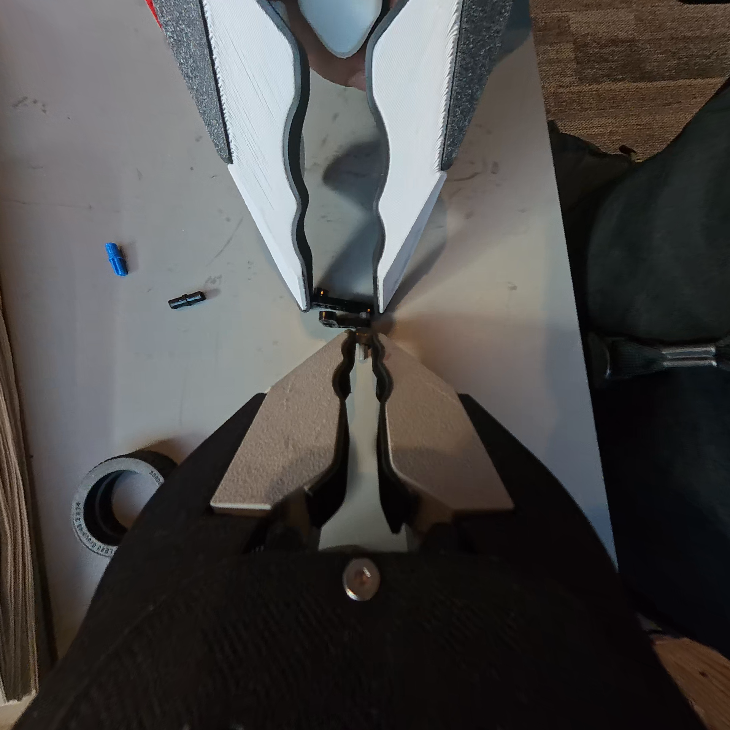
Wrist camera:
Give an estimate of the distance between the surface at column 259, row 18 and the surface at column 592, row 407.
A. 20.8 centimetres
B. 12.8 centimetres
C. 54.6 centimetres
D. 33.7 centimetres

A

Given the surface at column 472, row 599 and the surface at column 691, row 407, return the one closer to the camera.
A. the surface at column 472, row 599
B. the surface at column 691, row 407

A

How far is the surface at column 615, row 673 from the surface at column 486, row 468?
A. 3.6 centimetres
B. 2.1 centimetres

A

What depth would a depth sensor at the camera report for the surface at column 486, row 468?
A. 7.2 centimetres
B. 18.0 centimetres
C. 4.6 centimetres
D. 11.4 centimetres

A

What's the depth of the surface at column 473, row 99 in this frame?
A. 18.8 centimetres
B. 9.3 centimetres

B

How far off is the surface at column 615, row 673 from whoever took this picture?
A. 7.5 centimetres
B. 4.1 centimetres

B

